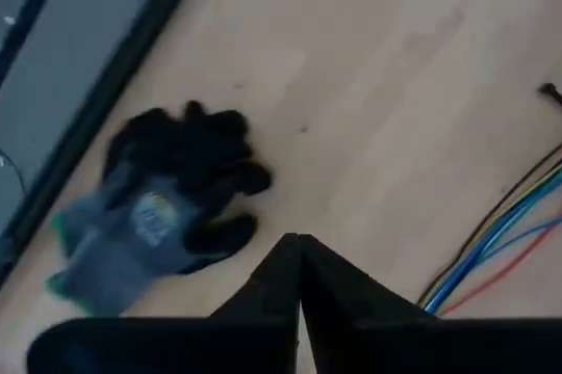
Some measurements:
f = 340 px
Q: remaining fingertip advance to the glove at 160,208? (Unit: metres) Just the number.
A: 0.180
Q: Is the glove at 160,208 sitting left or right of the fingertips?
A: left
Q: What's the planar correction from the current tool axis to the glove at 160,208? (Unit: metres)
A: 0.109 to the left, 0.063 down
